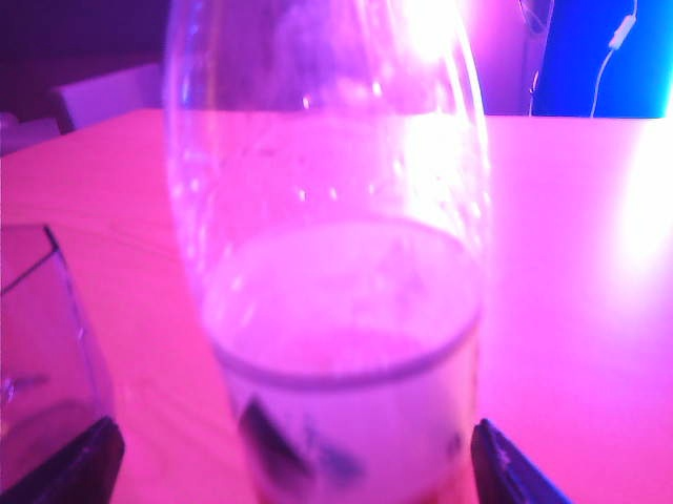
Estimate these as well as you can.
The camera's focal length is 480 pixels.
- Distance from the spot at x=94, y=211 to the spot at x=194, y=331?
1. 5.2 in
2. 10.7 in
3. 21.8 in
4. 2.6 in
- 2. 10.7 in
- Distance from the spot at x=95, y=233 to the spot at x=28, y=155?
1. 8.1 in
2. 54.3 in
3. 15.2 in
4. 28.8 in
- 3. 15.2 in
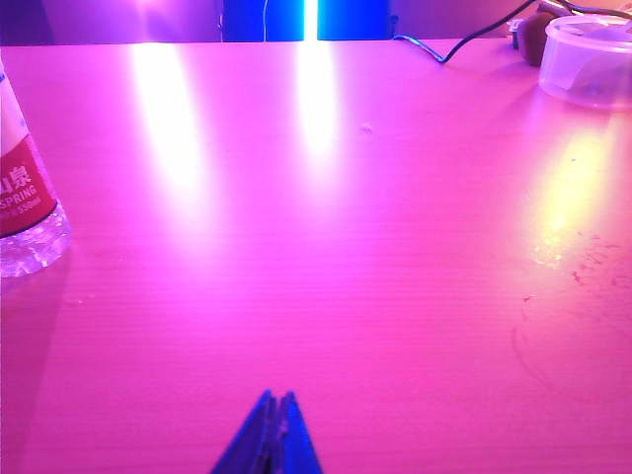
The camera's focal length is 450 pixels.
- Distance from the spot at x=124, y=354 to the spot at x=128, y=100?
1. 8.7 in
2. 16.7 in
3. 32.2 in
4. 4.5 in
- 2. 16.7 in
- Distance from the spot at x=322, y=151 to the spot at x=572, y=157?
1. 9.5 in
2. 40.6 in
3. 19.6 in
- 1. 9.5 in
